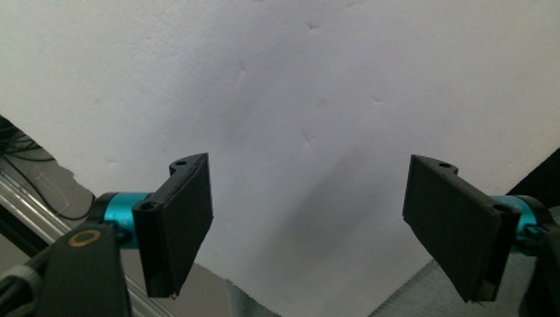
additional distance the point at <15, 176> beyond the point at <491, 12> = 34.5cm
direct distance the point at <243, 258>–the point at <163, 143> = 7.5cm
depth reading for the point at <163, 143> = 15.1cm
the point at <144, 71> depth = 14.5cm
